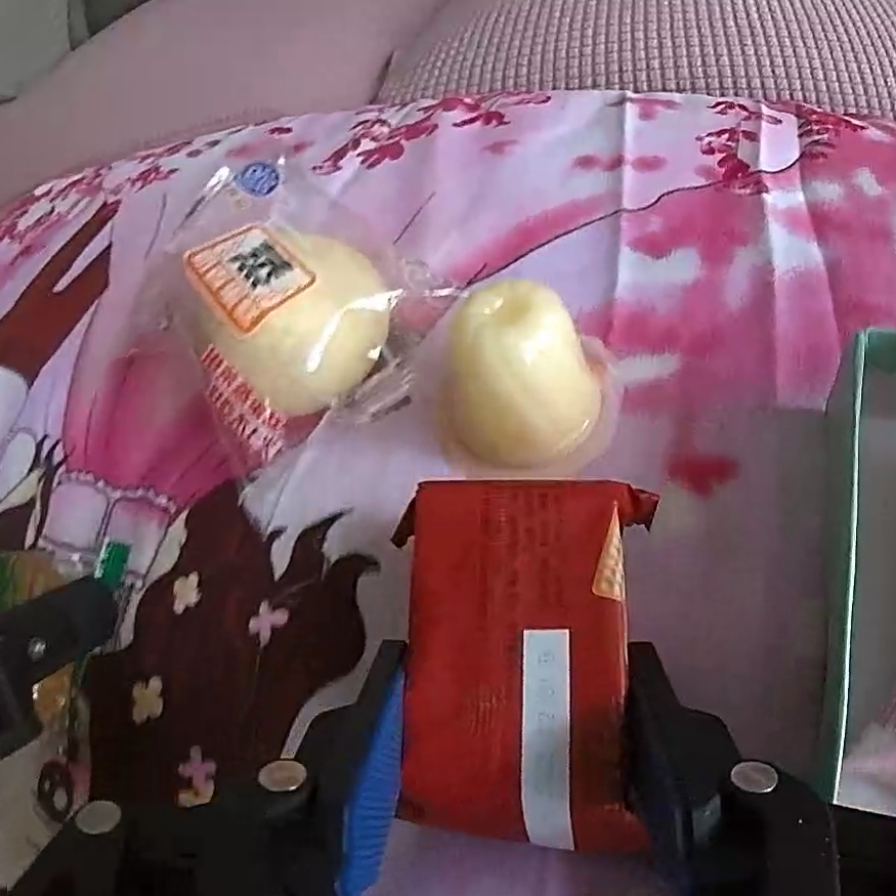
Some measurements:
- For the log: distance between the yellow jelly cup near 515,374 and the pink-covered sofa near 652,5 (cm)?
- 28.8cm.
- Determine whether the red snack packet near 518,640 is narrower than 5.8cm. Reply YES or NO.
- YES.
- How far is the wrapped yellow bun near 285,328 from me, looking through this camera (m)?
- 0.139m.
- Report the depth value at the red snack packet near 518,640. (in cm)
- 10.8cm.
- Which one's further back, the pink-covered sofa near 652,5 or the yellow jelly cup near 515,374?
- The pink-covered sofa.
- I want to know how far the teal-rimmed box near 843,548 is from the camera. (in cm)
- 10.1cm.
